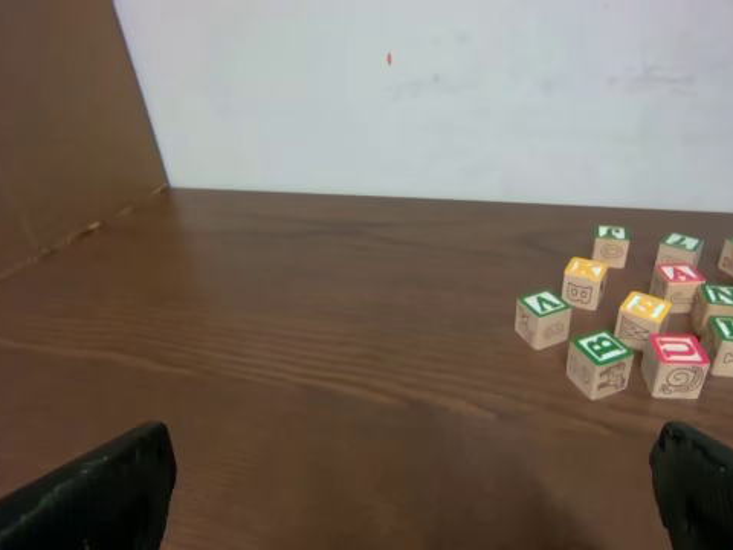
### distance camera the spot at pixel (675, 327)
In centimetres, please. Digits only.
36.6

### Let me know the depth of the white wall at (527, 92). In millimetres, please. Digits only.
534

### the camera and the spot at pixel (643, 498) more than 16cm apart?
Yes.

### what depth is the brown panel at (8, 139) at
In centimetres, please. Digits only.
55.1

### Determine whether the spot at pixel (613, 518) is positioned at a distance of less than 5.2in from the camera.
No.

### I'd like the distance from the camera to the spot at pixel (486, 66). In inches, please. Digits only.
21.0

